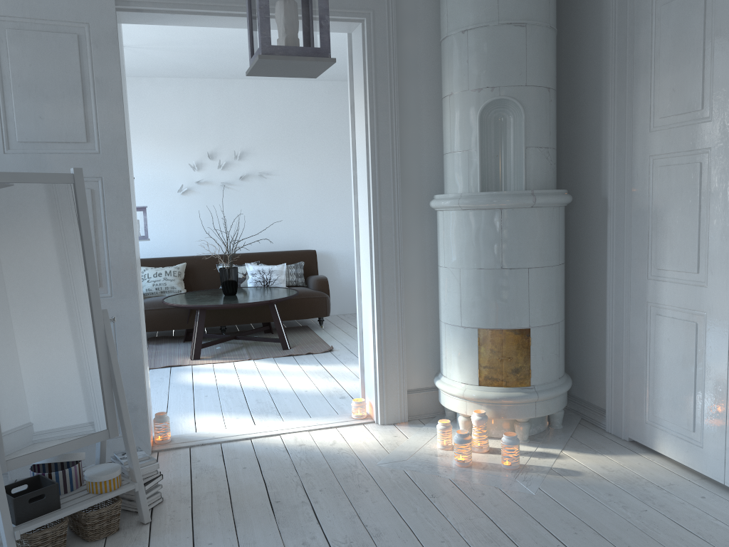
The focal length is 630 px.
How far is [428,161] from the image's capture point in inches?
147

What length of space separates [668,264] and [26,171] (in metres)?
3.09

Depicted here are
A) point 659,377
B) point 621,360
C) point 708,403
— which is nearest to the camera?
point 708,403

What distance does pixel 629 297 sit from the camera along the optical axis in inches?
129

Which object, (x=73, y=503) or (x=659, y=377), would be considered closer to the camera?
(x=73, y=503)

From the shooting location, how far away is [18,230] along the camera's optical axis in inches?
95.6

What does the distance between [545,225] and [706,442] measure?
1262mm

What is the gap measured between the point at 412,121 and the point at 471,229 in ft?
2.66

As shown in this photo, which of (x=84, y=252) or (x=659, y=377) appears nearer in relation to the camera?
(x=84, y=252)

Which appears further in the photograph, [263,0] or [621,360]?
[621,360]

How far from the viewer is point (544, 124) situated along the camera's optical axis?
3.30 meters

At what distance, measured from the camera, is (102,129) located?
3.13 meters

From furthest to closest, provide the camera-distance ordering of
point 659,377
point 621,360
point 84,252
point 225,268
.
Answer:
1. point 225,268
2. point 621,360
3. point 659,377
4. point 84,252

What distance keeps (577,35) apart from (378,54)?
1166mm

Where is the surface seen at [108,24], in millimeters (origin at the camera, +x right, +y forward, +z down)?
(-1256, 3097, -1278)

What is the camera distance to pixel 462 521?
8.44ft

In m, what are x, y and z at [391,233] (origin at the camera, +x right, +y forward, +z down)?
(0.15, 3.65, -0.30)

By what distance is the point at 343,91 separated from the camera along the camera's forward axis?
24.7 feet

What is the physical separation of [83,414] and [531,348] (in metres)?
2.17

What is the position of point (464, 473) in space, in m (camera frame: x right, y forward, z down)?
(0.48, 3.04, 0.91)

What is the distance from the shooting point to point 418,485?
2.93 meters

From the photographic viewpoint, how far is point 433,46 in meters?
3.67

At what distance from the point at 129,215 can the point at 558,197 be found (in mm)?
2201
